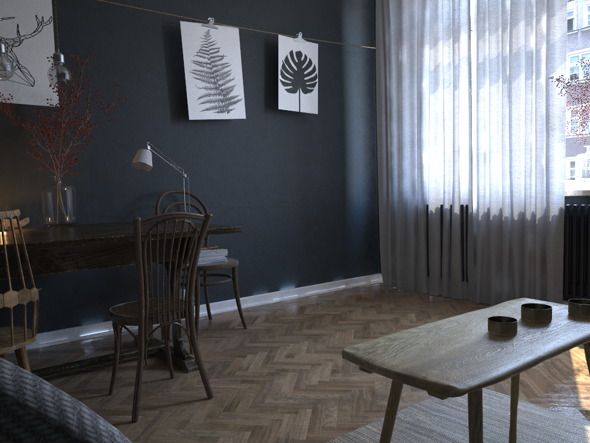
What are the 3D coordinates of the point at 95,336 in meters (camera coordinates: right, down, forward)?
(-1.27, 0.68, 3.26)

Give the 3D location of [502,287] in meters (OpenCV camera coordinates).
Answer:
(1.48, 0.41, 3.65)

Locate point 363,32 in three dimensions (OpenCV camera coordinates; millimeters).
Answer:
(621, -1790, 4645)

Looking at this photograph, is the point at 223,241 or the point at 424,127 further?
the point at 424,127

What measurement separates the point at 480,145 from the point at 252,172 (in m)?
1.71

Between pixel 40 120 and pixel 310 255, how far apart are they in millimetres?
2284

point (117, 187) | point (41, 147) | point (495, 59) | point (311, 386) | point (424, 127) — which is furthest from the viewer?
point (424, 127)

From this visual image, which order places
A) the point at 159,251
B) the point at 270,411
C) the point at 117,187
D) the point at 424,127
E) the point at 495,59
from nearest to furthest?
the point at 270,411
the point at 159,251
the point at 117,187
the point at 495,59
the point at 424,127

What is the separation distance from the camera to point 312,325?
3379 mm

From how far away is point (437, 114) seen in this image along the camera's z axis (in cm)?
406

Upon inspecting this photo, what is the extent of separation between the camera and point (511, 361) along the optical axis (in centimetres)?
98

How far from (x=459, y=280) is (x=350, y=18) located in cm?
247

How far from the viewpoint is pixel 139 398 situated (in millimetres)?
2022

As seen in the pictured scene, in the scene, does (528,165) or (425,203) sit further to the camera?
(425,203)

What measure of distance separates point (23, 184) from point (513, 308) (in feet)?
9.05

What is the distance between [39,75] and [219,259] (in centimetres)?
150

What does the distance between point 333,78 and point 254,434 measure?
3333 millimetres

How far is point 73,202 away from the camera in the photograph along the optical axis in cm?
288

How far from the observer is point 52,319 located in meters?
3.13

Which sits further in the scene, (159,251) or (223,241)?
(223,241)

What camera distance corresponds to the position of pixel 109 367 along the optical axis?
105 inches

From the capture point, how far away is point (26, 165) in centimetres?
301

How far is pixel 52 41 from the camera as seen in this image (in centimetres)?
298
